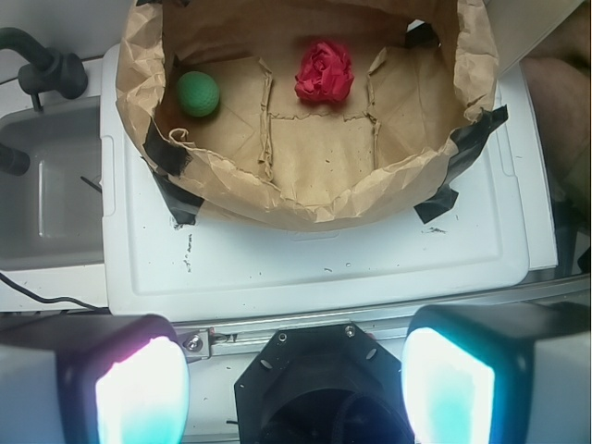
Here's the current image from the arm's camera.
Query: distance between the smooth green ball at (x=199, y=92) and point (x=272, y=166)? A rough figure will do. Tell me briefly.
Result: Around 4 inches, point to point.
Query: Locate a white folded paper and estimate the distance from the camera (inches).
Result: I can't tell, because I don't see any white folded paper.
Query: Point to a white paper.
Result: I can't spot any white paper.
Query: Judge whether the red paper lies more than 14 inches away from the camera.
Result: no
